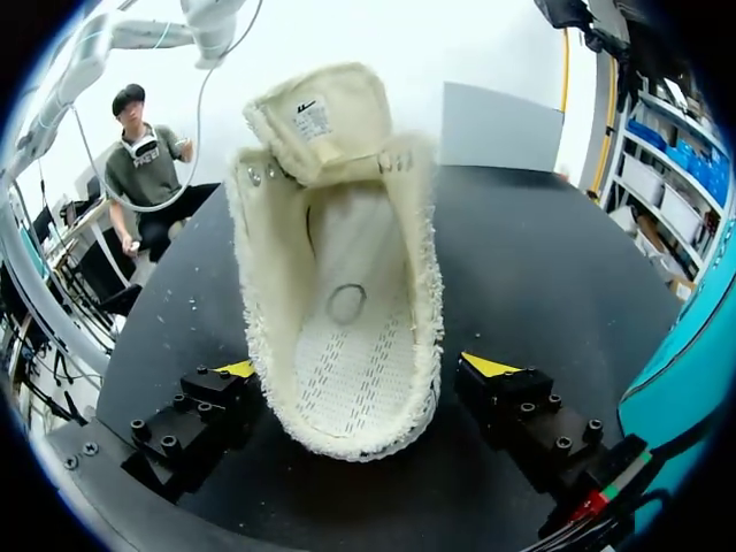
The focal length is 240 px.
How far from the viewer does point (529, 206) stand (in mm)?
257

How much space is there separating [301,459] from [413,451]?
5.4 cm

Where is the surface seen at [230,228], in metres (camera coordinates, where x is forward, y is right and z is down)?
(0.241, -0.159, -0.052)

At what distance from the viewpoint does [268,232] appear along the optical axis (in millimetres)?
117

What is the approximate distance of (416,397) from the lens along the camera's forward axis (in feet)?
0.240

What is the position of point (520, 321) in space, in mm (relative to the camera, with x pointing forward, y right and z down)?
(140, 101, 32)

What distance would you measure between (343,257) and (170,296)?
16.7cm

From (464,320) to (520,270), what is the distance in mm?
78

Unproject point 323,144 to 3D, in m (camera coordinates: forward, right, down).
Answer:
(0.155, -0.034, -0.093)

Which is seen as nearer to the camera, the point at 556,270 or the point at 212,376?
the point at 212,376

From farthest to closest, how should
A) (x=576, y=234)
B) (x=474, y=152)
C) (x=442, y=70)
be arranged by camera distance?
(x=442, y=70), (x=474, y=152), (x=576, y=234)

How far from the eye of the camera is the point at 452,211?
243 mm

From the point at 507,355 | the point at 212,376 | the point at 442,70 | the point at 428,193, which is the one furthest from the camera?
the point at 442,70

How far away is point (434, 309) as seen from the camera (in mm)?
88

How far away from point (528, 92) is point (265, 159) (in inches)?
60.06

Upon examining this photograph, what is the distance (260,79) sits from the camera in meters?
0.818

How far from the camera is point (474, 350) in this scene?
129 millimetres

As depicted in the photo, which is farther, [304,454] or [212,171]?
[212,171]

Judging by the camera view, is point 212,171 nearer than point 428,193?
No

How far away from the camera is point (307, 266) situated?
161 millimetres

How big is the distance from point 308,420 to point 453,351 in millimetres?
87

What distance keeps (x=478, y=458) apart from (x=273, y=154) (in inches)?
7.81

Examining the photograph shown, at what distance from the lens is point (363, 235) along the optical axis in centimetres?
19.9
